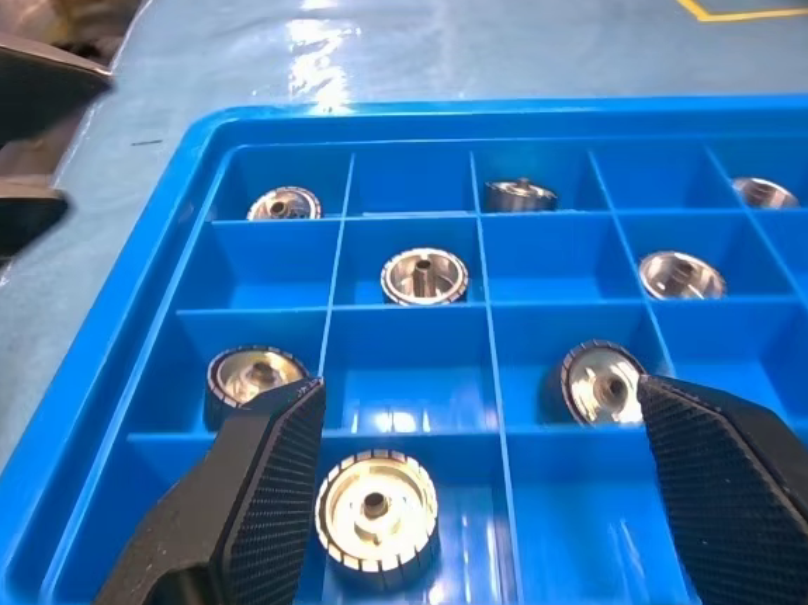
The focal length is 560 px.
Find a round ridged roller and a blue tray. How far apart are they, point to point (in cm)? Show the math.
Round ridged roller: at (375, 507), depth ≈ 14.9 cm
Blue tray: at (559, 573), depth ≈ 16.0 cm
Gap across the image ≈ 5.7 cm
Depth gap = 16.0 − 14.9 = 1.1 cm
Straight-line distance = √(gap across the image² + depth gap²) = √(5.7² + 1.1²) = 5.8 cm
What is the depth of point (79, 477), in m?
0.129
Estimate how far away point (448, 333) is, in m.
0.196
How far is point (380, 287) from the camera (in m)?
0.227
